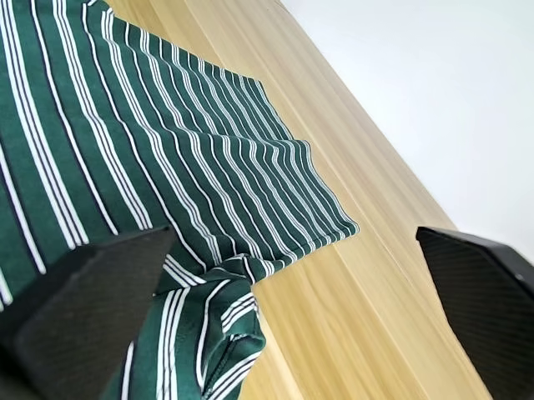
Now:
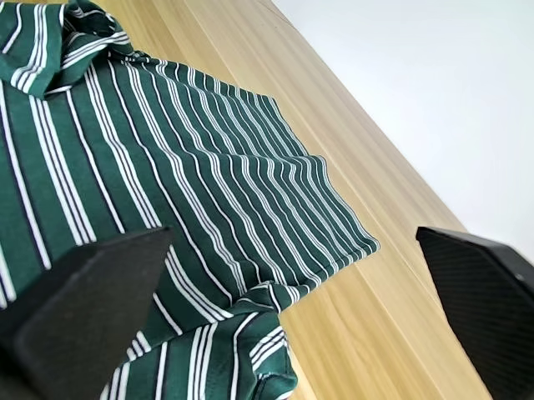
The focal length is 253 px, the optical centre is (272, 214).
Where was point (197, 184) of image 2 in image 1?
[176, 161]
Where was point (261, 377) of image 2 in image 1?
[232, 339]
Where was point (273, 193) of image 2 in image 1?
[254, 174]
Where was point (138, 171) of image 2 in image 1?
[115, 145]
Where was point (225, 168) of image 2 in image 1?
[206, 147]
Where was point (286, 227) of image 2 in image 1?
[266, 206]
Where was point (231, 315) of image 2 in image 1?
[204, 281]
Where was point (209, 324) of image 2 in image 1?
[182, 288]
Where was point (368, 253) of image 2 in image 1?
[346, 235]
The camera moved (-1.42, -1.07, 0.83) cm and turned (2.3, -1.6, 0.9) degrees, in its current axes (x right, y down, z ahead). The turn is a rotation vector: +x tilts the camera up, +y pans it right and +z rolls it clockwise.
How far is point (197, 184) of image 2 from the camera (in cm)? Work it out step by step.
In image 1: (176, 161)
Lens distortion: small
Without the rotation = (176, 161) rotated by (-2.3, 1.6, -0.9) degrees = (184, 173)
Shift in x = 184 - 197 = -13 px
Pixels from centre = 184 - 272 = -88 px
Depth = (focal length * move right - pixels from centre * move ahead) / shift = (253 * (-1.42) - (-88) * 0.83) / (-13) = (-359.26 - (-73.04)) / (-13) = -286.22 / (-13) = 22.0 cm
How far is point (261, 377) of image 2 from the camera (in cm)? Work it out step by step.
In image 1: (232, 339)
Lens distortion: small
Without the rotation = (232, 339) rotated by (-2.3, 1.6, -0.9) degrees = (241, 352)
Shift in y = 352 - 377 = -25 px
Pixels from centre = 352 - 214 = 138 px
Depth = (focal length * move down - pixels from centre * move ahead) / shift = (253 * (-1.07) - 138 * 0.83) / (-25) = (-270.71 - 114.54) / (-25) = -385.25 / (-25) = 15.4 cm
